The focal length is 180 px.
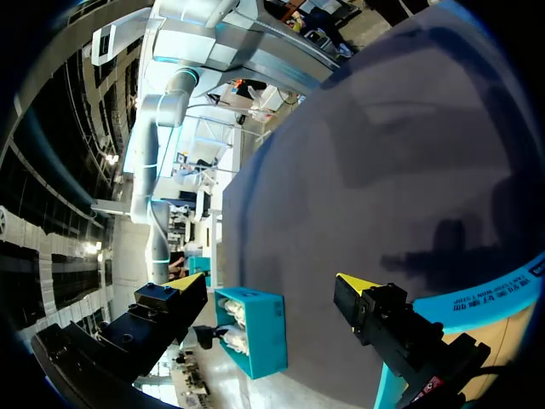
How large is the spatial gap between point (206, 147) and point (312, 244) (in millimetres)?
3975

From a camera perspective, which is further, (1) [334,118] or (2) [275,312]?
(2) [275,312]

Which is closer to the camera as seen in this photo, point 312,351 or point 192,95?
point 312,351

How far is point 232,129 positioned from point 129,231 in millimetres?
5543

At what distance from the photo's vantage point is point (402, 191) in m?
0.274

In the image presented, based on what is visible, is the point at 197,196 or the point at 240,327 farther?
the point at 197,196

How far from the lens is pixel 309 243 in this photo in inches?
18.92

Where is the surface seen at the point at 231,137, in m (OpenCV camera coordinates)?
(-0.806, -1.449, 3.413)

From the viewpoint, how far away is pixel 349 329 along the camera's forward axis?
0.316 metres

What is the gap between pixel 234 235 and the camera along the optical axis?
975 mm

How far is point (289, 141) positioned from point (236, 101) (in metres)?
2.720

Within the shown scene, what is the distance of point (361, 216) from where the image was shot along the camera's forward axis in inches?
13.88

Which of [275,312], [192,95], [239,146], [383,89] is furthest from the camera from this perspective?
[239,146]

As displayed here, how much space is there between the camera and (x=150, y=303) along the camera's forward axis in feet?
0.203

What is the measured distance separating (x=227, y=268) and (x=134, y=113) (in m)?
5.439

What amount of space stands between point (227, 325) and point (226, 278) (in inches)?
14.41

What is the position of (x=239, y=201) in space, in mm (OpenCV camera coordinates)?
(-166, -39, 957)

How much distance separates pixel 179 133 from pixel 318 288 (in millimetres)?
2218

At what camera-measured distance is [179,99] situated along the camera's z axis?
1.557ft

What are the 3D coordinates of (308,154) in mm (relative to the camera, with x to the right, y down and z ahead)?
(115, -164, 521)

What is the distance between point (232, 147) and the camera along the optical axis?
10.876 feet

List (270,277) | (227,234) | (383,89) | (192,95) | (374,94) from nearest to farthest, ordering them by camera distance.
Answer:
1. (383,89)
2. (374,94)
3. (270,277)
4. (192,95)
5. (227,234)

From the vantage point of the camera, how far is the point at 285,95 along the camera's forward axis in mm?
2062
